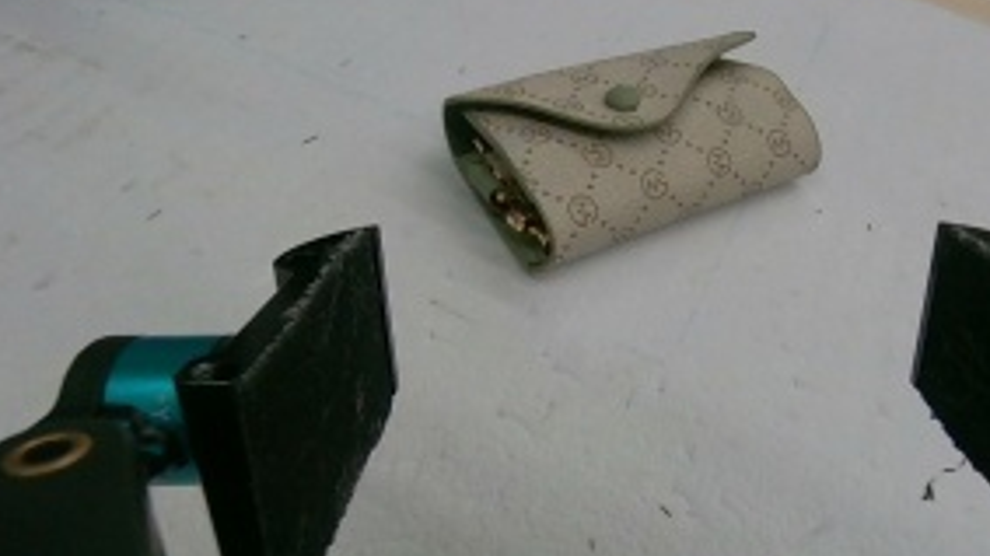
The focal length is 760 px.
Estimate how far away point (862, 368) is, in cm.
21.0
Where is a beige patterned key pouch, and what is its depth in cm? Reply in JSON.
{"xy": [603, 148], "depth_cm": 21.2}
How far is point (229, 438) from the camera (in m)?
0.07
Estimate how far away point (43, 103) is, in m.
0.23
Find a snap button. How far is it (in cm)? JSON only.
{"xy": [624, 96], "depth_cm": 21.7}
